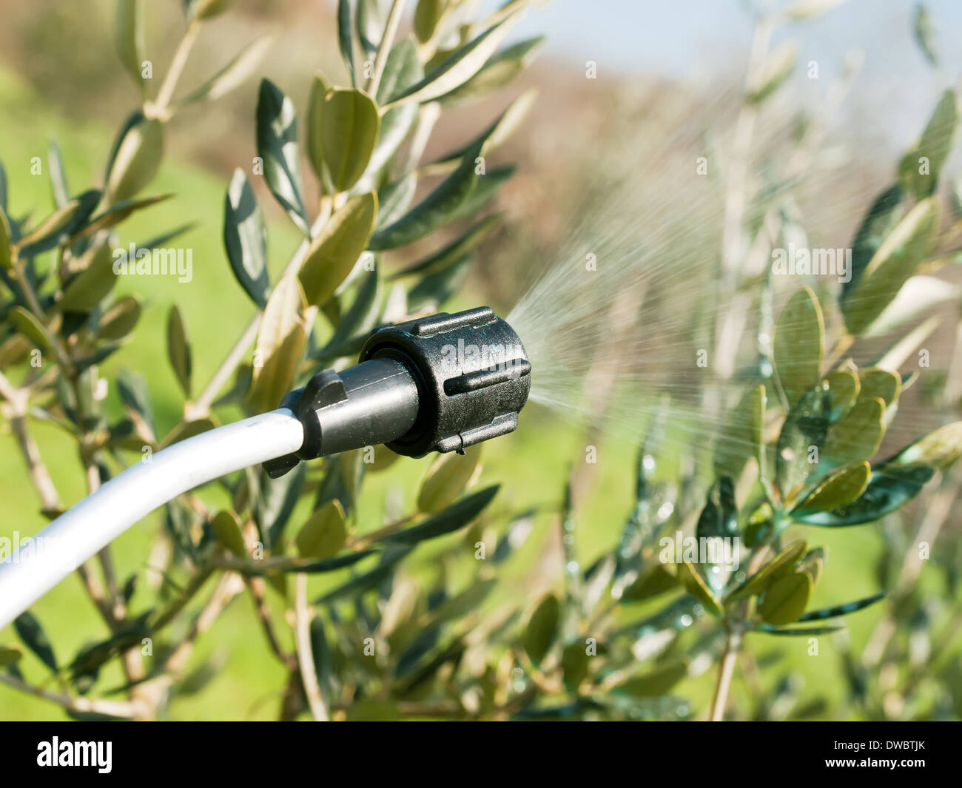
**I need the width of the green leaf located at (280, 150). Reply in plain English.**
Close to 0.5 inches.

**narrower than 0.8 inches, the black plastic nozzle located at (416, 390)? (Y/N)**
N

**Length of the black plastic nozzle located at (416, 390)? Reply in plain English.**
close to 2.8 inches

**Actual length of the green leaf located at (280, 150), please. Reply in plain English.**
Probably 1.9 inches.

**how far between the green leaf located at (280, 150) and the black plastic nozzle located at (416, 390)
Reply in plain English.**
4.2 inches

